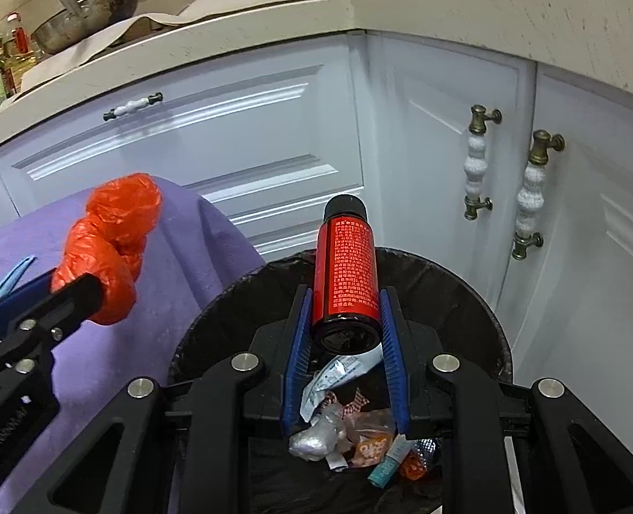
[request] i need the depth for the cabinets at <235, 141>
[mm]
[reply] 580
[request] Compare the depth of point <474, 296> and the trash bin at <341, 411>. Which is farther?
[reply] trash bin at <341, 411>
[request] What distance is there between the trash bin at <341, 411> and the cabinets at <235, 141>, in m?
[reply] 0.47
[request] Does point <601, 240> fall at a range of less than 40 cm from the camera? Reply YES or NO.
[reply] YES
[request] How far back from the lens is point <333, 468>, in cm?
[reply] 30
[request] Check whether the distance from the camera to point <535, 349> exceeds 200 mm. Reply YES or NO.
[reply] YES
